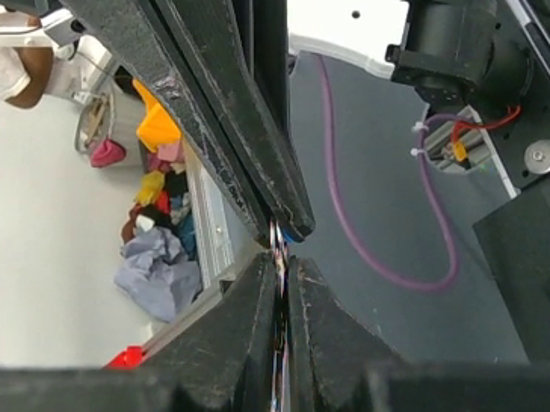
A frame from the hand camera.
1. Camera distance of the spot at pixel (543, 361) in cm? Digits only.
46.4
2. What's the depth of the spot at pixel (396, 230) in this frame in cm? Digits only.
61.5
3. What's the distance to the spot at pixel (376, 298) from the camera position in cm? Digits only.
62.3
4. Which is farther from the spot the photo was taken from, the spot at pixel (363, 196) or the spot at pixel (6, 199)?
spot at pixel (6, 199)
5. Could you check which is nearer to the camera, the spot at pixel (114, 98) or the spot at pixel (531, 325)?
spot at pixel (531, 325)
